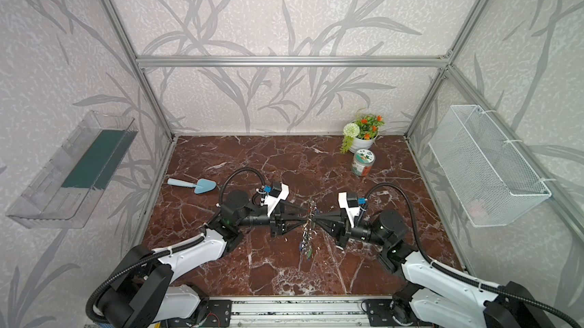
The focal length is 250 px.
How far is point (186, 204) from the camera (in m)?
0.996
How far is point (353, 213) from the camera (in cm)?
66.0
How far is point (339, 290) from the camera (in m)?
0.796
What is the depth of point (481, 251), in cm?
84.8
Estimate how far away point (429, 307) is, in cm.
59.2
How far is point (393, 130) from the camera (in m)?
1.287
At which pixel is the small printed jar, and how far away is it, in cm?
(363, 159), 103.5 cm
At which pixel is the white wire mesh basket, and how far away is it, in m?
(487, 189), 0.796 m
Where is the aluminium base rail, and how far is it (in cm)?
(358, 324), 73.2 cm
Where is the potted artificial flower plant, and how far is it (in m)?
(361, 133), 1.063 m
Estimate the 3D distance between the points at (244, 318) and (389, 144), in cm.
96.1
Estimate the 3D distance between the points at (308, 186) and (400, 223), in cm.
48.3
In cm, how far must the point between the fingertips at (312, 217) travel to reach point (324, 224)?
3.8
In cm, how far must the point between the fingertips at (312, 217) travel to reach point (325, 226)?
4.3
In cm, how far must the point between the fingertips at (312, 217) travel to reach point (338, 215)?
7.3
